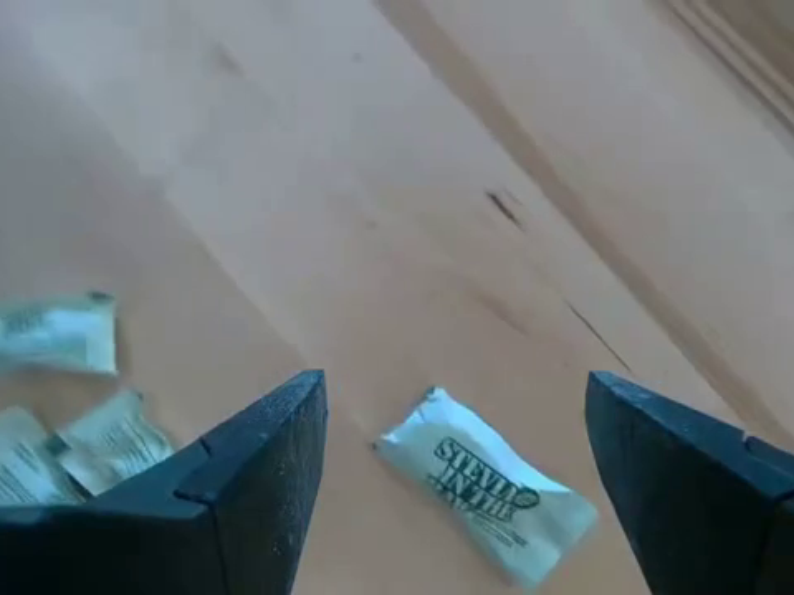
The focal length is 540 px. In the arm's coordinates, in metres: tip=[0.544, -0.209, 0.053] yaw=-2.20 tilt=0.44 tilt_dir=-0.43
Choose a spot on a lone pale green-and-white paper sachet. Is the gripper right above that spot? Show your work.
Lone pale green-and-white paper sachet: pixel (485, 485)
Going straight down, the gripper lands at: (464, 373)
Offset right in the image ≈ 0.006 m
Offset up in the image ≈ -0.032 m
Image right, in the arm's axes = (cos(yaw), sin(yaw)) = (cos(-2.20), sin(-2.20)) = (-0.589, -0.808)
Image up, in the arm's axes = (-sin(yaw), cos(yaw)) = (0.808, -0.589)
Move = offset right · image right + offset up · image up = 0.006 · (-0.589, -0.808) + (-0.032) · (0.808, -0.589) = (-0.029, 0.014) m
New position = tip + move = (0.544, -0.209) + (-0.029, 0.014) = (0.515, -0.195) m
Length of the move = √((-0.029)² + 0.014²) = 0.032 m
Lined up (within 0.02 m)? 0.032 ≥ 0.02, so no
